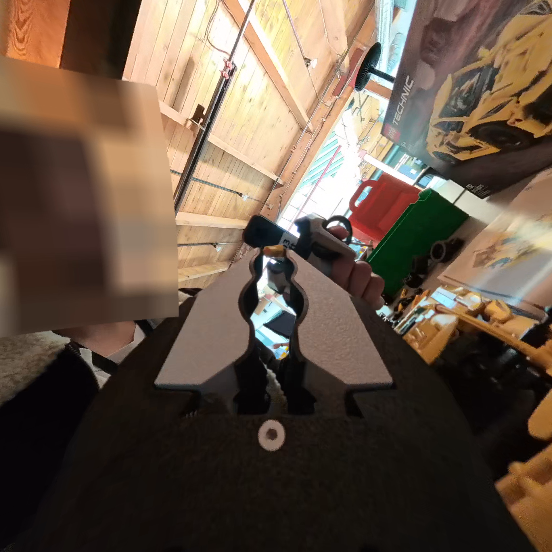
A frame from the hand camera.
1. what is distance of the surface at (377, 527) to the camera
[m] Return JSON.
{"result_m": 0.038}
2. What's the depth to the surface at (446, 144), in m? Return JSON.
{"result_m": 0.421}
3. At what distance from the camera does the surface at (513, 362) appear, in m? Return JSON.
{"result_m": 0.122}
4. What is the depth value of the surface at (355, 217), in m? Return JSON.
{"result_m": 1.106}
